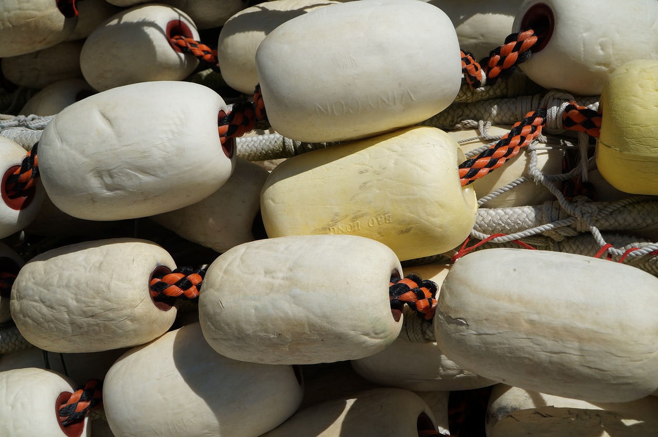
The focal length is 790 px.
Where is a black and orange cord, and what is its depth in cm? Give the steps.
Pixel: (413, 295)
Edges: (388, 284), (436, 303)
Size in pixels = √((436 − 388)² + (303 − 284)²) = 52 px
Physical size ≈ 3.2 cm
Distance = focal length × physical size ÷ size in pixels = 790 × 3.2 ÷ 52 = 48.6 cm
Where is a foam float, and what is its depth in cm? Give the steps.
Pixel: (375, 193)
Edges: (262, 193), (474, 192)
Size in pixels = √((474 − 262)² + (193 − 192)²) = 212 px
Physical size ≈ 13.7 cm
Distance = focal length × physical size ÷ size in pixels = 790 × 13.7 ÷ 212 = 51.1 cm
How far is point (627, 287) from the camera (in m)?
0.444
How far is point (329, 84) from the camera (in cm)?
49.9
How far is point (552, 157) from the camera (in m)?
0.579
